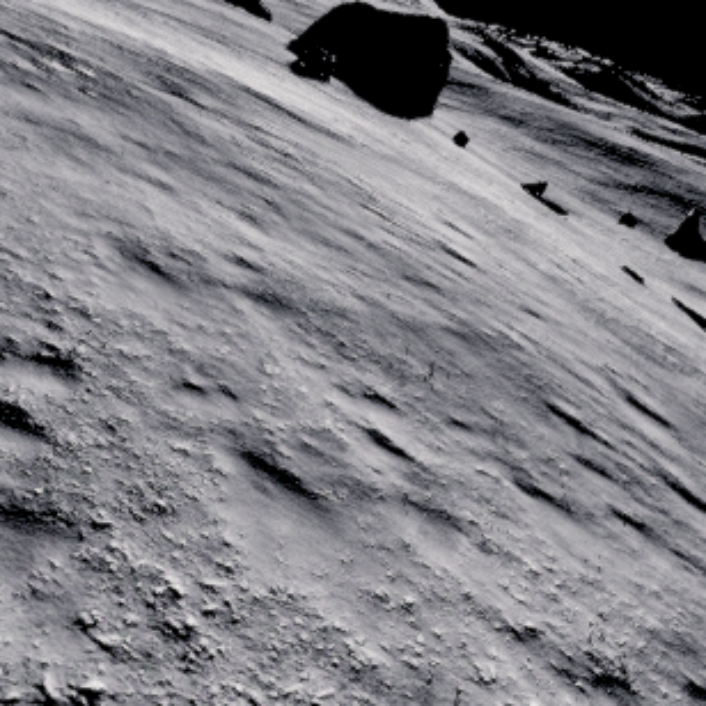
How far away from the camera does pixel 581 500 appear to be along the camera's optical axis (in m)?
10.0

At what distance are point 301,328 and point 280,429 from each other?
283cm

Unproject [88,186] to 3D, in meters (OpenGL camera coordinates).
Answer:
(-4.12, 2.52, -11.23)

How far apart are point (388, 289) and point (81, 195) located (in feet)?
17.4

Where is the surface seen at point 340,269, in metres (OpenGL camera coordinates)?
(-0.30, 1.40, -13.16)

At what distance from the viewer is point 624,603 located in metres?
8.05

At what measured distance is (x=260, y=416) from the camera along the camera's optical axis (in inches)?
296

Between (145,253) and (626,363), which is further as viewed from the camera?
(626,363)

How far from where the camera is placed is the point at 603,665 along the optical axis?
6.78 metres

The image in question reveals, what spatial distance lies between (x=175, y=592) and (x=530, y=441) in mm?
6994

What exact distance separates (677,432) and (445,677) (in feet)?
36.6

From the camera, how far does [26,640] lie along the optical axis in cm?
401

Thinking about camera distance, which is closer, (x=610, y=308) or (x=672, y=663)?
(x=672, y=663)

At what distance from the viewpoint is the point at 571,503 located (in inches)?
385

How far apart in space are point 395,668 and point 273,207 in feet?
35.9

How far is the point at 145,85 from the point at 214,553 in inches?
673

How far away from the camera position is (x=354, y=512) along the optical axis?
6.80 metres

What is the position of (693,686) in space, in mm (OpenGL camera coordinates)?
(3317, -3324, -7386)

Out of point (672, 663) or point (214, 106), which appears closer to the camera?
point (672, 663)

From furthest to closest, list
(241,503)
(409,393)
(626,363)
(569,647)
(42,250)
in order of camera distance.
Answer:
(626,363) → (409,393) → (42,250) → (569,647) → (241,503)

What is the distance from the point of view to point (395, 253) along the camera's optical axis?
51.5ft

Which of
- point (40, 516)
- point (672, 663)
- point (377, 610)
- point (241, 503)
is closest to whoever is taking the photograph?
point (40, 516)

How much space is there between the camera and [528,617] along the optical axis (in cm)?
675
